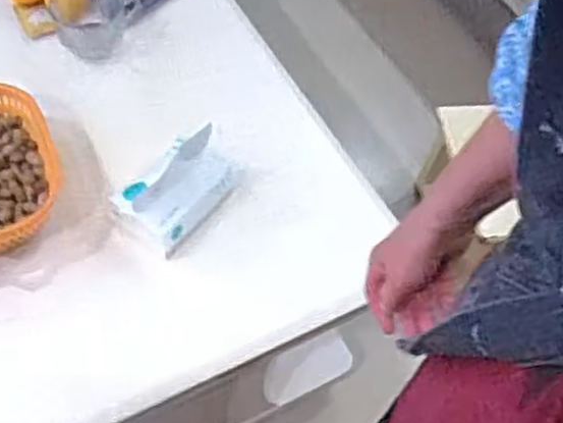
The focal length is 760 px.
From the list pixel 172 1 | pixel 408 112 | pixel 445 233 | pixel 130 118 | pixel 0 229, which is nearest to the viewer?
pixel 445 233

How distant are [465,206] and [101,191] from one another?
523 mm

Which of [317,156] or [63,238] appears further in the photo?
[317,156]

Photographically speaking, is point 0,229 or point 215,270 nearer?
point 0,229

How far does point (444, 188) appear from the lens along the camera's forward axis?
1.875 feet

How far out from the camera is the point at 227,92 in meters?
1.057

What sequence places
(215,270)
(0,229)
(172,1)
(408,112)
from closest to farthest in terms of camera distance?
(0,229) → (215,270) → (172,1) → (408,112)

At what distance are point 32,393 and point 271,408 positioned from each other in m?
0.463

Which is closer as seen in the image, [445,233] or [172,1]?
[445,233]

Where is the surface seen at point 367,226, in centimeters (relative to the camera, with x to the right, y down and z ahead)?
(10.6, 1.9, 94.9)

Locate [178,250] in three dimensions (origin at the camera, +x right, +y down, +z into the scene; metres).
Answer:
(-0.126, 0.047, 0.919)

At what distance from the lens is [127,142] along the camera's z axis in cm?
99.7

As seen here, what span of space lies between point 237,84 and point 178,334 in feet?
1.264

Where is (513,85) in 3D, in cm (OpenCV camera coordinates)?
(14.6, -8.0, 48.2)

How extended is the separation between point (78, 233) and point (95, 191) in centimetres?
6.1

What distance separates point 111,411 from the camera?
812mm

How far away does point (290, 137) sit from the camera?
3.361ft

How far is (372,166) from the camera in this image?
192.2 centimetres

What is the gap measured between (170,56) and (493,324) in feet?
2.528

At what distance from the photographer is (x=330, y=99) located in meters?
1.899

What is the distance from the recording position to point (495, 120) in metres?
0.524

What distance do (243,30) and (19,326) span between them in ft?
1.787

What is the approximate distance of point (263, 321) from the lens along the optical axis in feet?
2.889
